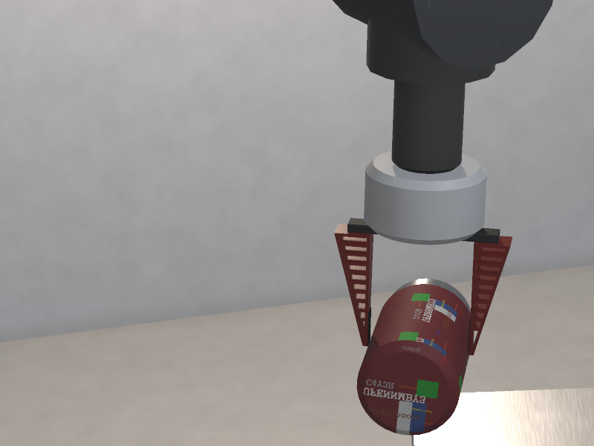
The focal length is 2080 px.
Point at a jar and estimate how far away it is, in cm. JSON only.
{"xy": [416, 358], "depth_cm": 136.8}
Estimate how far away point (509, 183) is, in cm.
409.2
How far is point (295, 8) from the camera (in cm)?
387.0
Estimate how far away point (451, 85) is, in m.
1.352
